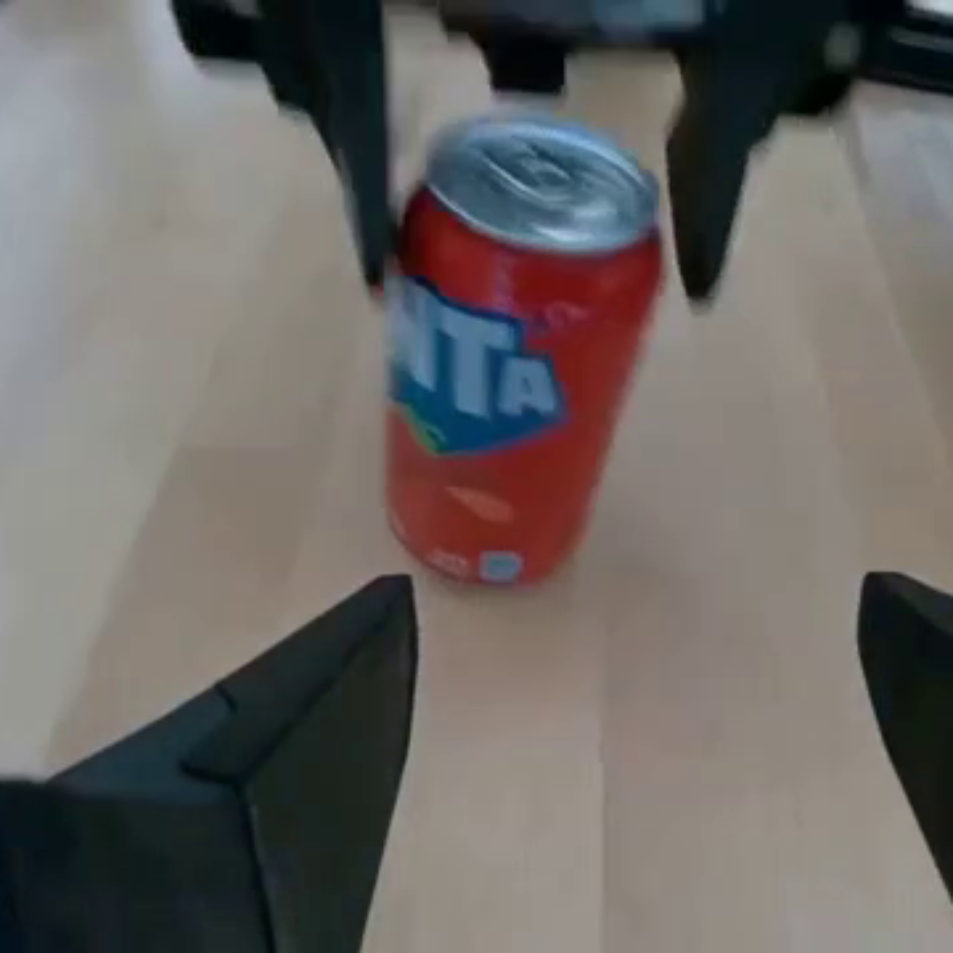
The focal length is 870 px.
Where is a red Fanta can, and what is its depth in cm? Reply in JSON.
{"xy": [528, 287], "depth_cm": 17.9}
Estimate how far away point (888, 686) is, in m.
0.10
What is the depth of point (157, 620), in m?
0.24
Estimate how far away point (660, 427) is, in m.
0.32
